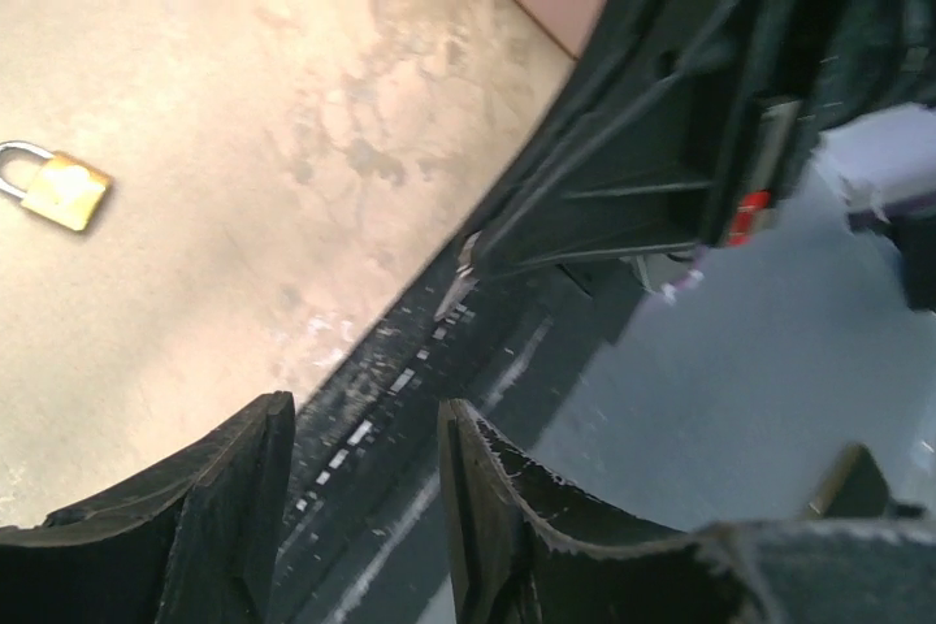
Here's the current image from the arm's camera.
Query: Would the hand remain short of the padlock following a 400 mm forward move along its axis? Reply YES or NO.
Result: NO
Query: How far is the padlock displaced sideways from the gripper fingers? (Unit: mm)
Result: Left 173 mm
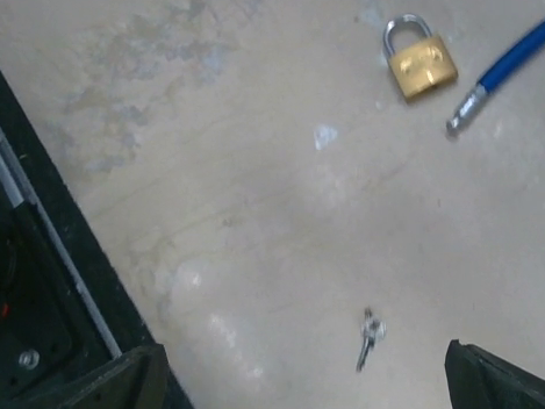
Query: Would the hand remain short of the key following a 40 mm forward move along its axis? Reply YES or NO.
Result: YES
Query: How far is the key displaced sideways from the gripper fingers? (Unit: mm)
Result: Right 40 mm
